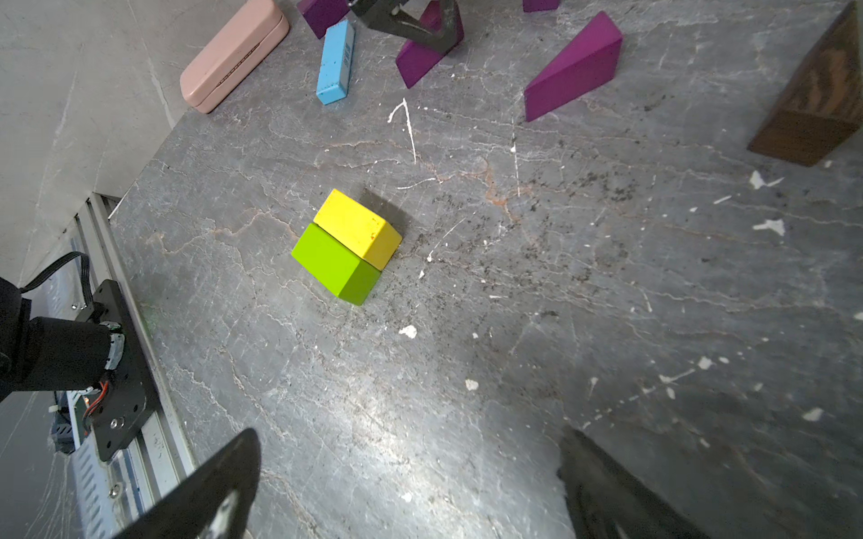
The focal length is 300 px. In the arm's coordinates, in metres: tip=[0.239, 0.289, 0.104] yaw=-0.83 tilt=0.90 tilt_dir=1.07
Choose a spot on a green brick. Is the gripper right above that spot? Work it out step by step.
Green brick: at (343, 272)
Going straight down, the gripper lands at: (477, 421)
Offset right in the picture ≈ -0.080 m
Offset up in the picture ≈ 0.085 m
Picture right, in the arm's axes = (cos(yaw), sin(yaw)) = (cos(-0.83), sin(-0.83)) = (0.675, -0.738)
Picture up, in the arm's axes = (-sin(yaw), cos(yaw)) = (0.738, 0.675)
Move = offset right · picture right + offset up · picture up = -0.080 · (0.675, -0.738) + 0.085 · (0.738, 0.675) = (0.009, 0.116) m
Target = tip + move = (0.239, 0.289) + (0.009, 0.116) = (0.248, 0.405) m
Distance to move = √(0.009² + 0.116²) = 0.116 m
Lined up (within 0.02 m)? 0.116 ≥ 0.02, so no
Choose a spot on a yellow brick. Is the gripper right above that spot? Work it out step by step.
Yellow brick: at (352, 223)
Going straight down, the gripper lands at: (477, 421)
Offset right in the picture ≈ -0.075 m
Offset up in the picture ≈ 0.119 m
Picture right, in the arm's axes = (cos(yaw), sin(yaw)) = (cos(-0.83), sin(-0.83)) = (0.675, -0.738)
Picture up, in the arm's axes = (-sin(yaw), cos(yaw)) = (0.738, 0.675)
Move = offset right · picture right + offset up · picture up = -0.075 · (0.675, -0.738) + 0.119 · (0.738, 0.675) = (0.037, 0.136) m
Target = tip + move = (0.239, 0.289) + (0.037, 0.136) = (0.276, 0.425) m
Distance to move = √(0.037² + 0.136²) = 0.141 m
Lined up (within 0.02 m)? 0.141 ≥ 0.02, so no
